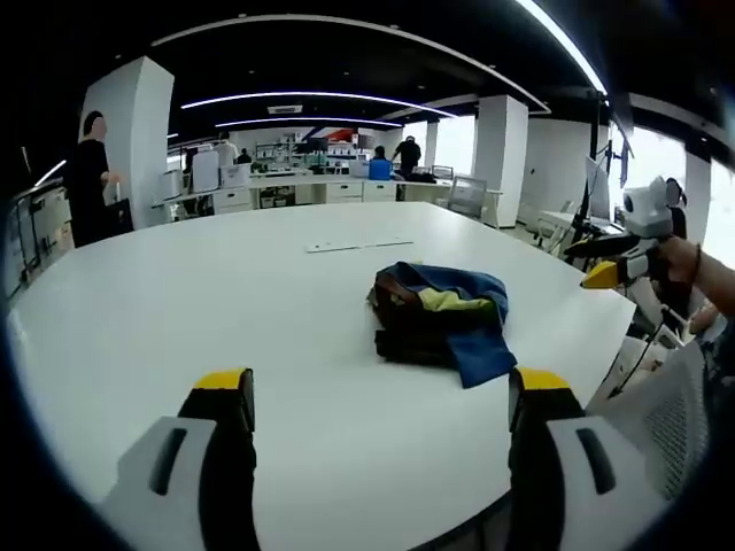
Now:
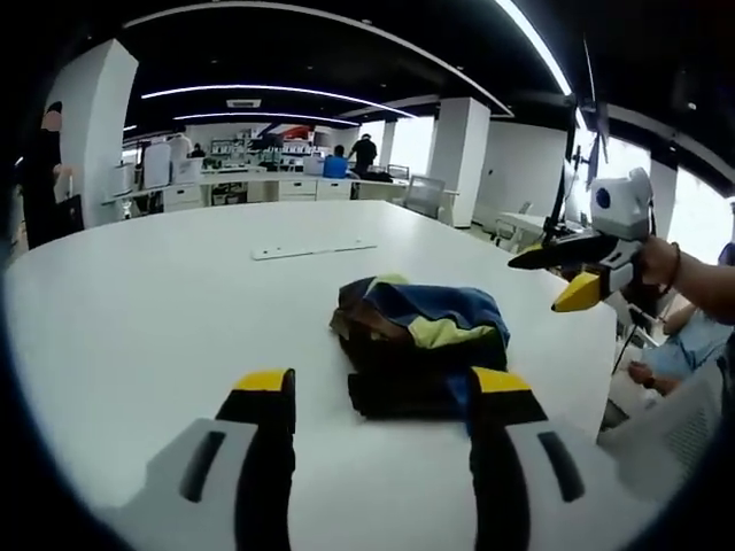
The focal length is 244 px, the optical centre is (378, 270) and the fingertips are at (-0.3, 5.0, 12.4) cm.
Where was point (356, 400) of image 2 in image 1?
[379, 347]
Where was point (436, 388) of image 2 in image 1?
[440, 343]
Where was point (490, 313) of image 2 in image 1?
[495, 294]
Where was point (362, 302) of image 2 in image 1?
[385, 275]
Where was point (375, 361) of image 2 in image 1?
[395, 319]
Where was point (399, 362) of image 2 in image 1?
[412, 320]
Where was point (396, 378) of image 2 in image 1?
[411, 333]
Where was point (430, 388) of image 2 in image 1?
[435, 342]
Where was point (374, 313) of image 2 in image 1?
[394, 283]
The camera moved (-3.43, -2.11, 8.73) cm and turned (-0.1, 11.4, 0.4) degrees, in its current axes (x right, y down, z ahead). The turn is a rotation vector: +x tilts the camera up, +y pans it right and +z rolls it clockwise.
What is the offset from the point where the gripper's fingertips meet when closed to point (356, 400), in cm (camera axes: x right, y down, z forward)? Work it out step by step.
Match in image 1: (379, 347)
Lens distortion: too large to triangulate
Depth by eye ≈ 19.0 cm
Right of the camera ≈ -1.9 cm
Down from the camera ≈ 11.2 cm
From the fingertips = (right, down, depth) − fingertips = (-1.9, 11.2, 19.0) − (-0.3, 5.0, 12.4) = (-1.6, 6.2, 6.6) cm
Would the fingertips close on that exact spot? no
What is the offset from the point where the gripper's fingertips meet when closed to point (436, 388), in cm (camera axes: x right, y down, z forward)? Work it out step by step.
Match in image 1: (440, 343)
Lens distortion: too large to triangulate
Depth by eye ≈ 20.1 cm
Right of the camera ≈ 5.4 cm
Down from the camera ≈ 10.8 cm
From the fingertips = (right, down, depth) − fingertips = (5.4, 10.8, 20.1) − (-0.3, 5.0, 12.4) = (5.7, 5.8, 7.7) cm
Would the fingertips close on that exact spot? no
